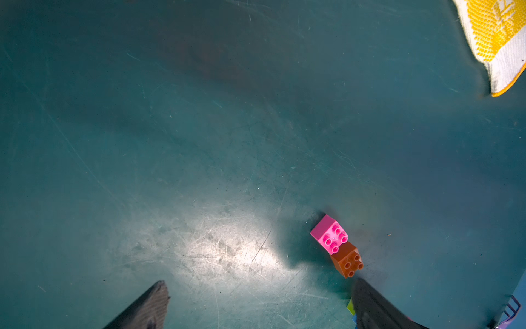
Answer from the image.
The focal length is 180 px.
- breadth of the pink studded plastic brick at column 327, row 232: 3.7 cm
- the orange lego brick at column 346, row 258 observed depth: 23.4 cm
- the pink studded plastic brick at column 327, row 232 camera distance: 21.7 cm
